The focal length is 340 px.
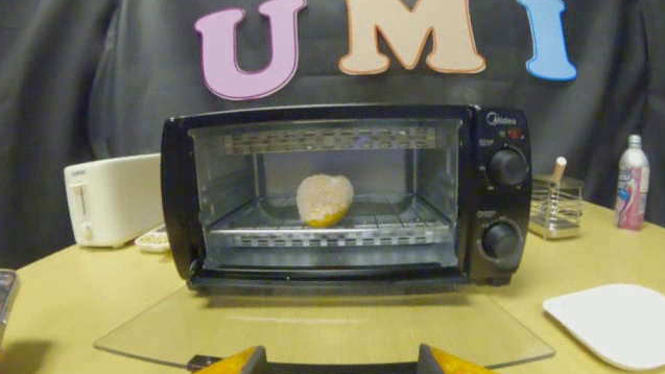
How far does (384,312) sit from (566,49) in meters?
0.866

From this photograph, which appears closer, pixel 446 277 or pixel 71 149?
pixel 446 277

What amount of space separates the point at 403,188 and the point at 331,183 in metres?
0.191

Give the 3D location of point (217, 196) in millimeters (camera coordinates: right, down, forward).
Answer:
(-119, 10, 339)

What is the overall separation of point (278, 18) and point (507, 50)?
0.555 meters

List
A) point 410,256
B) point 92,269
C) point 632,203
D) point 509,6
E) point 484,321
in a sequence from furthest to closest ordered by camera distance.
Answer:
1. point 509,6
2. point 632,203
3. point 92,269
4. point 410,256
5. point 484,321

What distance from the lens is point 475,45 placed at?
27.23 inches

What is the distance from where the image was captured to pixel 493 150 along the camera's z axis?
0.888 ft

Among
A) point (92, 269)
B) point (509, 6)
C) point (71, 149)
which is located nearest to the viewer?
point (92, 269)

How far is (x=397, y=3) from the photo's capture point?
27.11 inches

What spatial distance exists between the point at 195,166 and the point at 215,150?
0.054 metres

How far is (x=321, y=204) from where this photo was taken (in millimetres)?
333

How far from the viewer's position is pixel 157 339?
0.220m

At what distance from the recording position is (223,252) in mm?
320

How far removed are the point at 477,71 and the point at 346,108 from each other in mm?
578

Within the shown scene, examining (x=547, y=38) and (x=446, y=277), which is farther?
(x=547, y=38)

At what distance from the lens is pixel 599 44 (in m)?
0.634

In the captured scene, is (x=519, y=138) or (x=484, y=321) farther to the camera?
(x=519, y=138)

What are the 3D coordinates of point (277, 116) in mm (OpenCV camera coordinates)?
(-47, -69, 284)

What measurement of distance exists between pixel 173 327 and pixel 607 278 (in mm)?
456

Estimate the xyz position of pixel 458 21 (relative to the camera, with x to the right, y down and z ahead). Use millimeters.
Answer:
(288, -459, 682)

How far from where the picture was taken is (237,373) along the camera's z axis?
0.110 m

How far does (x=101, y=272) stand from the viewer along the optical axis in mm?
379
